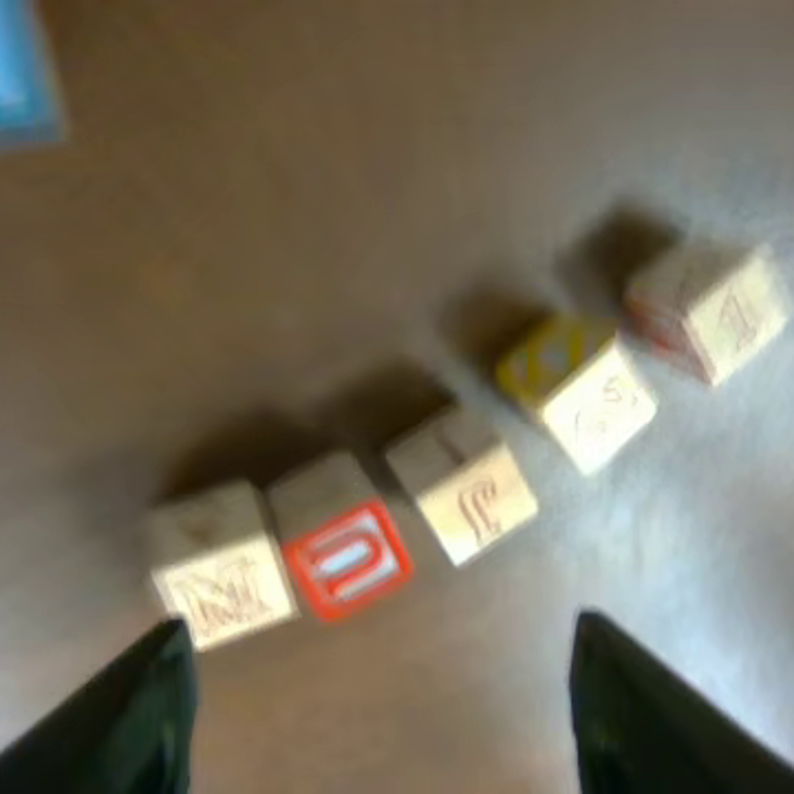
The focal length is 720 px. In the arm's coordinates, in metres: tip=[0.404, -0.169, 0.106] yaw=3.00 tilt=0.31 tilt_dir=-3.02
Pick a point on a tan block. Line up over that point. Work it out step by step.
Tan block: at (706, 298)
Going straight down, the gripper lands at: (260, 371)
Offset right in the image ≈ 0.122 m
Offset up in the image ≈ 0.019 m
Image right, in the arm's axes = (cos(yaw), sin(yaw)) = (cos(3.00), sin(3.00)) = (-0.990, 0.141)
Image up, in the arm's axes = (-sin(yaw), cos(yaw)) = (-0.141, -0.990)
Move = offset right * image right + offset up * image up = 0.122 * (-0.990, 0.141) + 0.019 * (-0.141, -0.990) = (-0.123, -0.002) m
Target = tip + move = (0.404, -0.169) + (-0.123, -0.002) = (0.281, -0.171) m
Distance to move = sqrt((-0.123)^2 + (-0.002)^2) = 0.123 m
Lined up already (within 0.02 m)? 0.123 >= 0.02, so no
